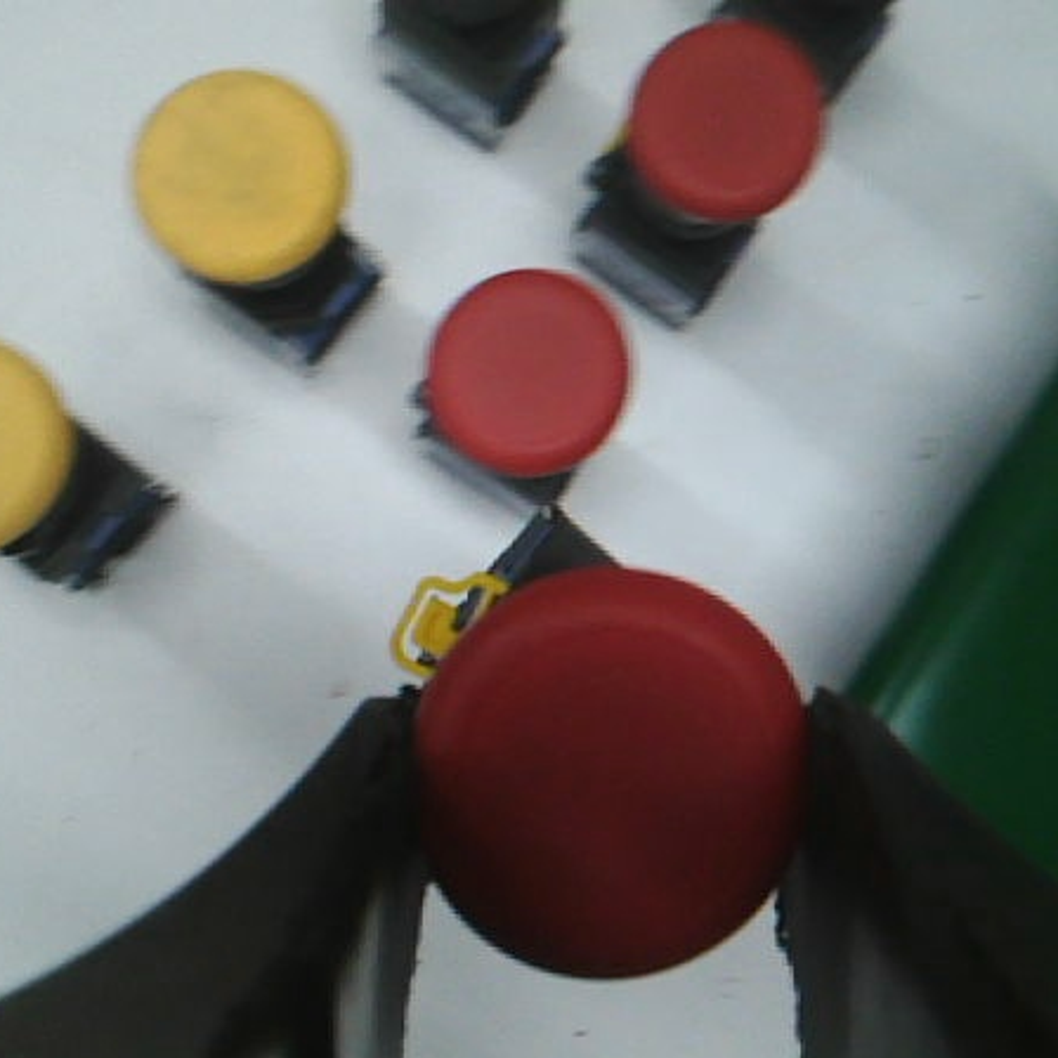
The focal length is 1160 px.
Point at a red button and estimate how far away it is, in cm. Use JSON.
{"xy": [612, 726], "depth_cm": 11.3}
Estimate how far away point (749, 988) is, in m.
0.277
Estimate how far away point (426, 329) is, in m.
0.284
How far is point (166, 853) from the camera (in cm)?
26.4
